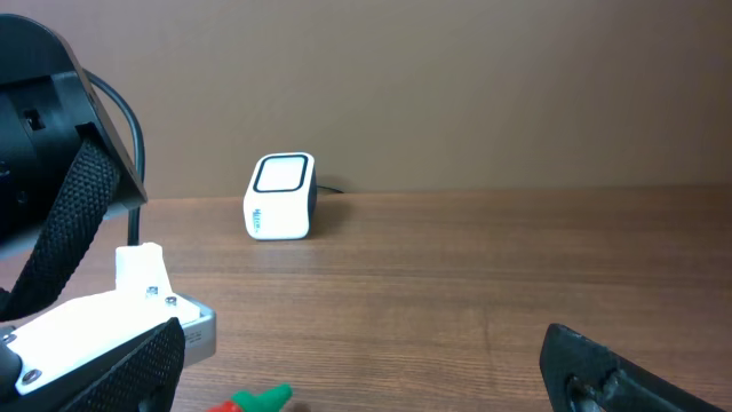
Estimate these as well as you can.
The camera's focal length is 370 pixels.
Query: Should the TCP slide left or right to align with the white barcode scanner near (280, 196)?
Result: Left.
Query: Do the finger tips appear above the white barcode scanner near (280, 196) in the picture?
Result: No.
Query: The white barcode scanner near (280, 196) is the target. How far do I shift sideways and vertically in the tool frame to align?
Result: 11.3 centimetres to the left, 12.6 centimetres down.
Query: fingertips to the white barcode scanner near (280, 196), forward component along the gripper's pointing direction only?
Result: 38.6 centimetres.
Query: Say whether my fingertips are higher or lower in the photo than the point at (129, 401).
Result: Higher.
